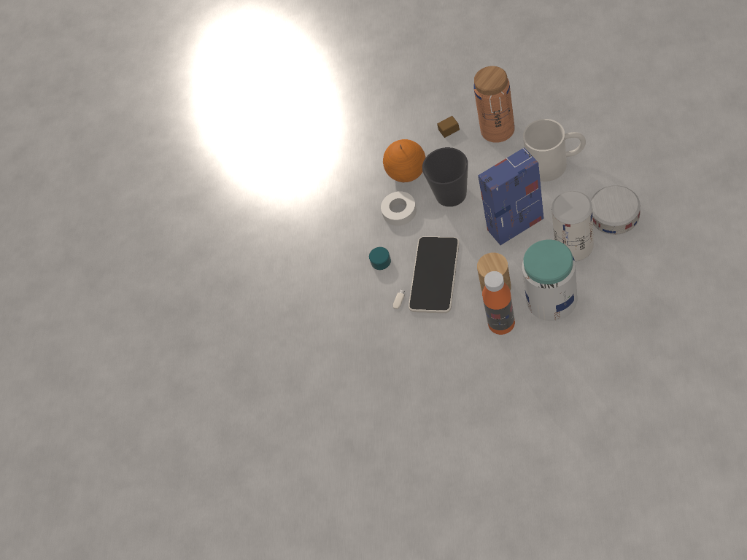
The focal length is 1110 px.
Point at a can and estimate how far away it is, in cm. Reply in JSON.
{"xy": [615, 209], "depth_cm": 189.8}
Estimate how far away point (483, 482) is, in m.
1.721
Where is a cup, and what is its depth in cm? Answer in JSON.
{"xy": [445, 171], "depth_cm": 201.3}
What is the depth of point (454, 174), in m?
2.016
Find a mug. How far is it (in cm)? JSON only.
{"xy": [550, 138], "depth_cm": 200.1}
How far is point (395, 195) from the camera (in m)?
2.020
